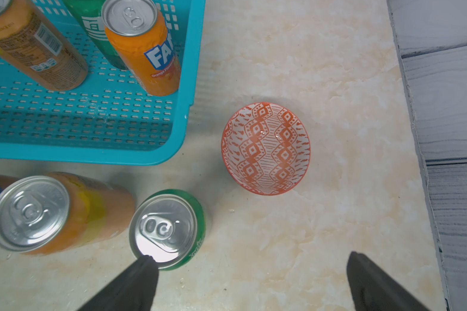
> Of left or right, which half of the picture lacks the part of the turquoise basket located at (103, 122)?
right
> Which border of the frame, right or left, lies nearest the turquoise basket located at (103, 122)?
left
